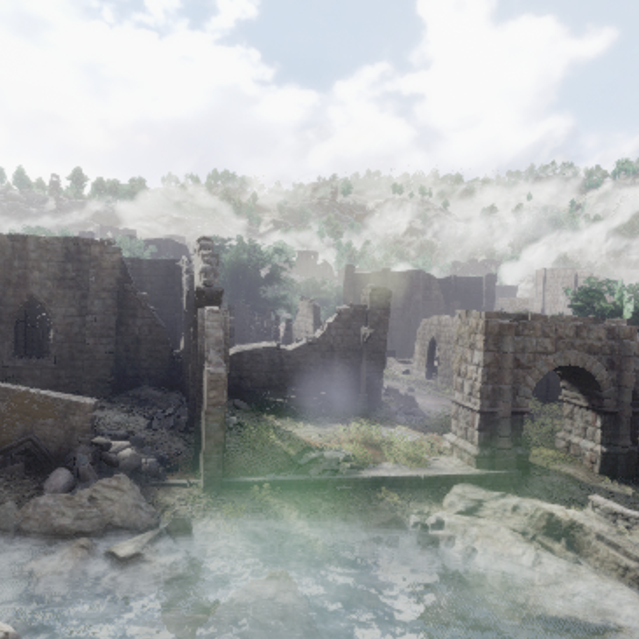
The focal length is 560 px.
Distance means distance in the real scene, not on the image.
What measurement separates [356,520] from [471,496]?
169 inches

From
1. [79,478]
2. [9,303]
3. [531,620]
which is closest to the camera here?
[531,620]

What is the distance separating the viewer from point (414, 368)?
52112mm

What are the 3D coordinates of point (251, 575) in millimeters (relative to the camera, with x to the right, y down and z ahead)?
(-1753, 6784, 14828)

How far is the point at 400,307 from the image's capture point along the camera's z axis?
74.6 m

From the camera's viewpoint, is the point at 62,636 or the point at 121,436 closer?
the point at 62,636

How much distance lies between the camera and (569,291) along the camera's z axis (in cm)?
3267

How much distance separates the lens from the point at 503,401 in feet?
70.3

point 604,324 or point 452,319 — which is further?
point 452,319

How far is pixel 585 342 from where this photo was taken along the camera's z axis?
72.4ft

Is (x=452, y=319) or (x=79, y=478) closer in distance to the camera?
(x=79, y=478)

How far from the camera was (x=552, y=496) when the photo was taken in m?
19.7

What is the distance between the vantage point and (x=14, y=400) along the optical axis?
17676 mm

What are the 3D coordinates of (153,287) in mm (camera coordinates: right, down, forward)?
(-10701, -1959, 37496)

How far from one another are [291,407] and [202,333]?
29.9ft

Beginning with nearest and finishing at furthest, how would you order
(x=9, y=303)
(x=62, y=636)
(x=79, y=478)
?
(x=62, y=636)
(x=79, y=478)
(x=9, y=303)

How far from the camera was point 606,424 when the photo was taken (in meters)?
22.4

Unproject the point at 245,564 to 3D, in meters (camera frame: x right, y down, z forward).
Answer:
(-1.93, 6.64, 15.16)

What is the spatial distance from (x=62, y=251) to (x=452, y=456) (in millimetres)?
19923

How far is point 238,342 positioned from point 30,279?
1294 inches

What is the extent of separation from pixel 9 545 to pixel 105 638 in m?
3.81

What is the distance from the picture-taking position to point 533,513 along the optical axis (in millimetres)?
17027

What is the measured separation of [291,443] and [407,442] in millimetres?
5266
